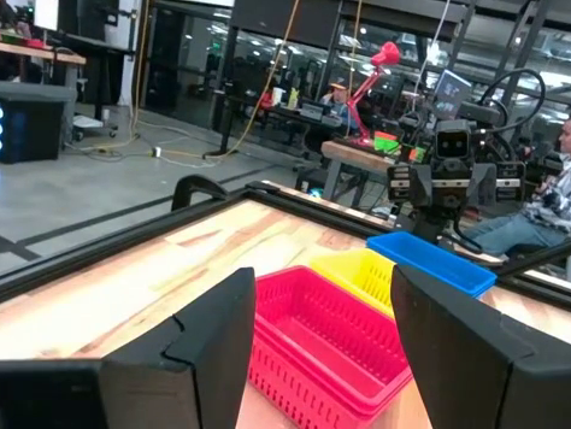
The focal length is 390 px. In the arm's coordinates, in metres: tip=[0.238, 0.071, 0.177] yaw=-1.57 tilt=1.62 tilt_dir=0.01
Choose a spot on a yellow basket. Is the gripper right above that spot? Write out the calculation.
Yellow basket: at (359, 270)
Where the gripper would land: below the image
Error right in the image ≈ 0.117 m
Error up in the image ≈ 0.347 m
Image right, in the arm's axes = (cos(yaw), sin(yaw)) = (cos(-1.57), sin(-1.57)) = (0.001, -1.000)
Image up, in the arm's axes = (-sin(yaw), cos(yaw)) = (1.000, 0.001)
Move = error right × image right + error up × image up = 0.117 × (0.001, -1.000) + 0.347 × (1.000, 0.001) = (0.347, -0.117) m
Goal = tip + move = (0.238, 0.071) + (0.347, -0.117) = (0.585, -0.046) m
Length of the move = √(0.347² + (-0.117)²) = 0.366 m
Lined up (within 0.02 m)? 0.366 ≥ 0.02, so no
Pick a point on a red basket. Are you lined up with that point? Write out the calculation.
Red basket: at (302, 331)
Where the gripper would land: below the image
Error right in the image ≈ 0.051 m
Error up in the image ≈ 0.250 m
Image right, in the arm's axes = (cos(yaw), sin(yaw)) = (cos(-1.57), sin(-1.57)) = (0.001, -1.000)
Image up, in the arm's axes = (-sin(yaw), cos(yaw)) = (1.000, 0.001)
Move = error right × image right + error up × image up = 0.051 × (0.001, -1.000) + 0.250 × (1.000, 0.001) = (0.250, -0.051) m
Goal = tip + move = (0.238, 0.071) + (0.250, -0.051) = (0.488, 0.020) m
Length of the move = √(0.250² + (-0.051)²) = 0.255 m
Lined up (within 0.02 m)? 0.255 ≥ 0.02, so no
